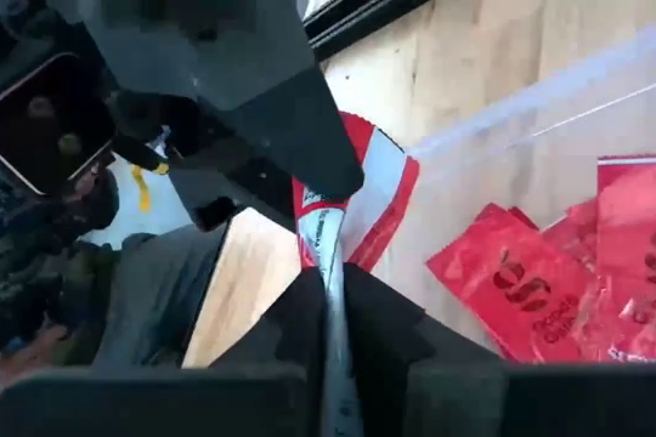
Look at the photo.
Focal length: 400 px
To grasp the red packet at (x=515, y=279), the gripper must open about 1.8 in.
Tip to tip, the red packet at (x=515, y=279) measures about 2.6 in.
